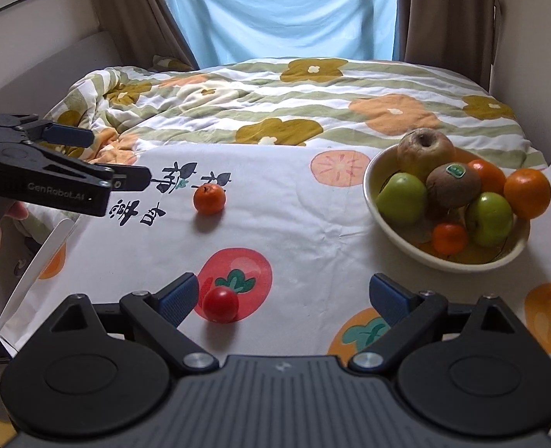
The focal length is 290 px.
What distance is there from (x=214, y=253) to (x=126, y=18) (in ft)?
5.86

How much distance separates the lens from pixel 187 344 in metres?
0.07

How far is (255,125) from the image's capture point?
85.8 cm

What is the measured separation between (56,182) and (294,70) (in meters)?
1.19

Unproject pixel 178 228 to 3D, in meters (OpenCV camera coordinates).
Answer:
(-0.115, 0.006, 0.332)

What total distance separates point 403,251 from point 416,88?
3.010 feet

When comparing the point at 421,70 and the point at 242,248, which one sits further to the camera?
the point at 421,70

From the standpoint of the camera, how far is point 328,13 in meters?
1.22

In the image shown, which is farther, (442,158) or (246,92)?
(246,92)

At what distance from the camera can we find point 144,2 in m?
1.17

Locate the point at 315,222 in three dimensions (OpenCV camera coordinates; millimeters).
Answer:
(43, -2, 312)

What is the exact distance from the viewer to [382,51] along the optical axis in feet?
4.32

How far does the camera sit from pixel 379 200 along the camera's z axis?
0.27 metres

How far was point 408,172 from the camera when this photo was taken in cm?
29.2

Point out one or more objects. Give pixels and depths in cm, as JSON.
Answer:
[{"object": "cream bowl", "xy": [453, 266], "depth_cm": 20.8}, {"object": "tangerine", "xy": [209, 198], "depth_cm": 32.4}, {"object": "brownish apple", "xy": [424, 152], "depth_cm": 27.4}, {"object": "small red tomato", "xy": [220, 305], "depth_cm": 23.6}, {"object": "kiwi", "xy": [453, 185], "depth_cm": 23.1}]

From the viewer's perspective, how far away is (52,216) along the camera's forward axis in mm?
683

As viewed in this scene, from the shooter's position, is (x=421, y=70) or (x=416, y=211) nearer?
(x=416, y=211)

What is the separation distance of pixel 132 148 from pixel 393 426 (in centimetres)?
105.6
